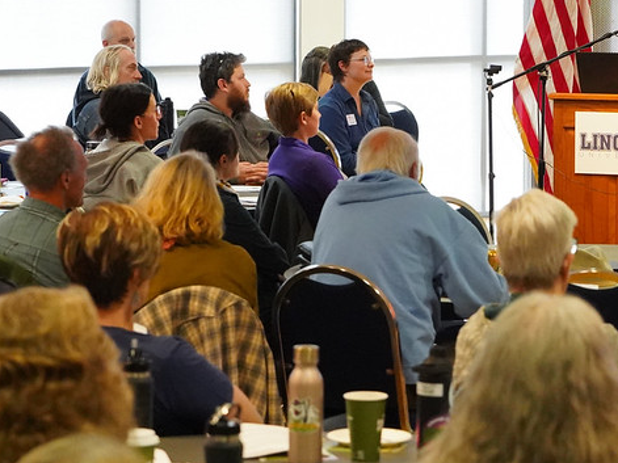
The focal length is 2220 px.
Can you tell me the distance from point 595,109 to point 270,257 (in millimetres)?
4132

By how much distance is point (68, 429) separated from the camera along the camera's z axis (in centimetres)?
284

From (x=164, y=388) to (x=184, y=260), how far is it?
192cm

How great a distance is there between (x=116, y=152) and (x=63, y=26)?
8.38m

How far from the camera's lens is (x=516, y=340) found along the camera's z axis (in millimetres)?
2847

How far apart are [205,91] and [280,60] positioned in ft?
22.5

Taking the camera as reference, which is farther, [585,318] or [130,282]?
[130,282]

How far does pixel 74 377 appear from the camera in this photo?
9.41 ft

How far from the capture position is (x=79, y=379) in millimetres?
2870

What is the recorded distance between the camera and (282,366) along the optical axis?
6.60 metres

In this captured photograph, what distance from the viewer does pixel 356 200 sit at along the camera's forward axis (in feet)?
23.6

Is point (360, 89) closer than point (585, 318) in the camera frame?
No

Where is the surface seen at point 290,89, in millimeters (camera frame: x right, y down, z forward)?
(-81, -626, 9817)

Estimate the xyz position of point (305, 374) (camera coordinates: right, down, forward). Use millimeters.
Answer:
(-8, 273, 4239)

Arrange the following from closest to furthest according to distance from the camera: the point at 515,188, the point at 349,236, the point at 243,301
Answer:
1. the point at 243,301
2. the point at 349,236
3. the point at 515,188

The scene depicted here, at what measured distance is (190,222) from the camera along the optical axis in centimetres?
647

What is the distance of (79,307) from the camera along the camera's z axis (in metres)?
2.97

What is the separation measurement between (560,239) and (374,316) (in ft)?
4.29

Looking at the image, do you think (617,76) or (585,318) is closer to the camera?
(585,318)

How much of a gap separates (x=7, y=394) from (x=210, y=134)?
566cm

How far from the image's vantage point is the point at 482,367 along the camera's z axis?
2889mm

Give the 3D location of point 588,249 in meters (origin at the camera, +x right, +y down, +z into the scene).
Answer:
(0.90, 0.06, 7.14)

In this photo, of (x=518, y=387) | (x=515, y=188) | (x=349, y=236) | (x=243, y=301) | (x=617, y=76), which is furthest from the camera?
(x=515, y=188)
